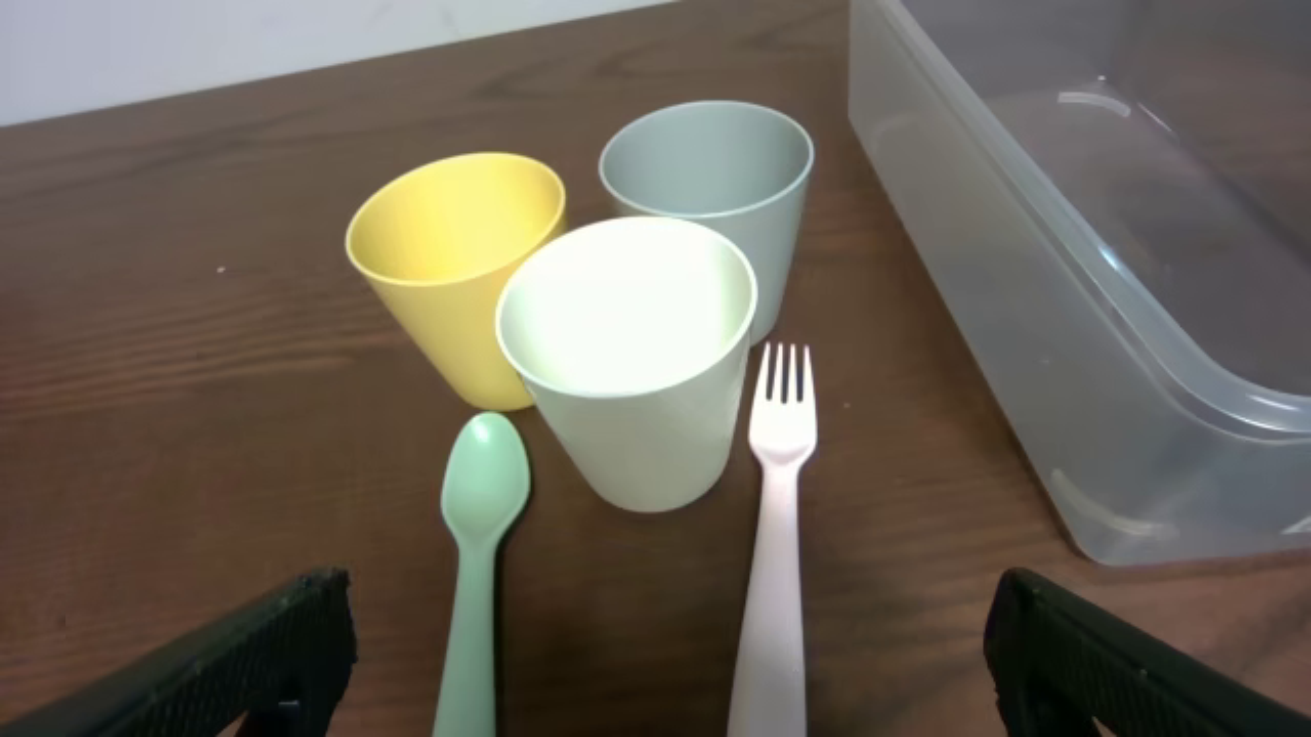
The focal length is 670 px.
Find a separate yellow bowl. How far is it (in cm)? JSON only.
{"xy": [447, 228], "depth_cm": 27.0}
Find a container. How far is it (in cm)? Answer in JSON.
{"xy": [1086, 125], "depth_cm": 37.1}
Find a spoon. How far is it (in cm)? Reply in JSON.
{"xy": [484, 488], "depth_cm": 24.8}
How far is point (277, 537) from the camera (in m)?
0.254
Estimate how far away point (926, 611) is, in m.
0.210
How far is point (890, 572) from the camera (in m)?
0.220
